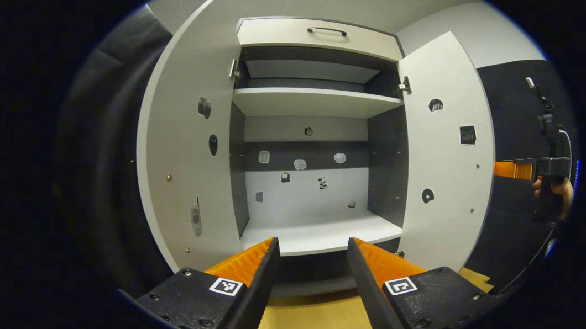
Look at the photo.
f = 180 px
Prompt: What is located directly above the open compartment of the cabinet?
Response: A drawer with a dark handle

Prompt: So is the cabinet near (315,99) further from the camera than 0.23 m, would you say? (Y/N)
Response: Y

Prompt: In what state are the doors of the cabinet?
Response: Open

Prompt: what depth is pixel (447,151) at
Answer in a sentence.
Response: Pixel (447,151) sits about 0.257 m away.

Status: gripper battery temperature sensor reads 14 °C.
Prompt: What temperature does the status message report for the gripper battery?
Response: 14 °C

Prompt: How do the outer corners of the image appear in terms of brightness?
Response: Very dark, almost black

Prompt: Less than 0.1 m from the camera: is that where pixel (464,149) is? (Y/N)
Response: N

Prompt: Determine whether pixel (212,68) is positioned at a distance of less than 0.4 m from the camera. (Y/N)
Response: Y

